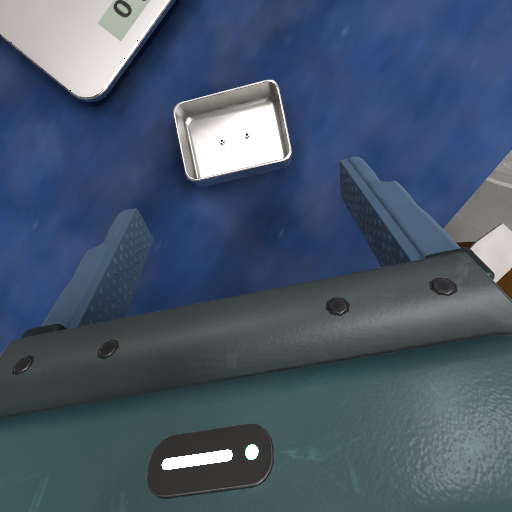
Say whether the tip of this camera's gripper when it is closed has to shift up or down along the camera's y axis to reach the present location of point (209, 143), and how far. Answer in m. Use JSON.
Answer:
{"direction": "up", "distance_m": 0.063}

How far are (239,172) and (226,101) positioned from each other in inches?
2.31

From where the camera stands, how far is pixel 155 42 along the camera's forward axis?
0.242 meters

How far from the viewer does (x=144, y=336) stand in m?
0.066

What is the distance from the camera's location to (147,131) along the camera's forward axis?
0.799 ft

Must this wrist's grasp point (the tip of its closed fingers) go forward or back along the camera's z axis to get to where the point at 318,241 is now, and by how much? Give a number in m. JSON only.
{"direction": "forward", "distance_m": 0.082}

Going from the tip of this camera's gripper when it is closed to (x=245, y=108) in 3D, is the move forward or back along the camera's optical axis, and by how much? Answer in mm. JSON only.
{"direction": "forward", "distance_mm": 83}

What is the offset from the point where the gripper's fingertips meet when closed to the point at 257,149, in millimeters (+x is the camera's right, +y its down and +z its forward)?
(9, -56, 83)

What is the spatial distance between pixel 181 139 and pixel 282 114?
0.251 ft

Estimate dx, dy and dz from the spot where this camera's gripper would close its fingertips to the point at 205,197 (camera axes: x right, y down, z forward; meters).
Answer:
(-0.033, -0.020, 0.090)

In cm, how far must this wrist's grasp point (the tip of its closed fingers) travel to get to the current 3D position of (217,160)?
10.2

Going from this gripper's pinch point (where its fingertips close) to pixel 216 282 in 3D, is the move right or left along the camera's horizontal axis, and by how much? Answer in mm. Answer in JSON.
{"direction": "left", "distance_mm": 24}

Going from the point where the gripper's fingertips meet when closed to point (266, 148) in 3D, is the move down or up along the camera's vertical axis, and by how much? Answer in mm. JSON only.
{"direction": "up", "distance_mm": 57}

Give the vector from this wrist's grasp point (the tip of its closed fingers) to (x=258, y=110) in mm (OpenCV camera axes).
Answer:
(10, -87, 82)

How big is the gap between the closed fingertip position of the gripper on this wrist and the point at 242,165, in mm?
95

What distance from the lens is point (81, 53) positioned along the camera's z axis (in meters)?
0.229

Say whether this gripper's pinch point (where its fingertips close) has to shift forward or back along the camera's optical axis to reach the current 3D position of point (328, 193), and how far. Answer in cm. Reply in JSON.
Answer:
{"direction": "forward", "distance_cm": 8.1}

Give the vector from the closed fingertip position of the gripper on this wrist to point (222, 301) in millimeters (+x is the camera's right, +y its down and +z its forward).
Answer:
(1, 38, -82)

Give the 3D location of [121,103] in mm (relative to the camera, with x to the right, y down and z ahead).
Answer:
(-112, -126, 245)

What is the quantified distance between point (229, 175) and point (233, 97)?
0.060m
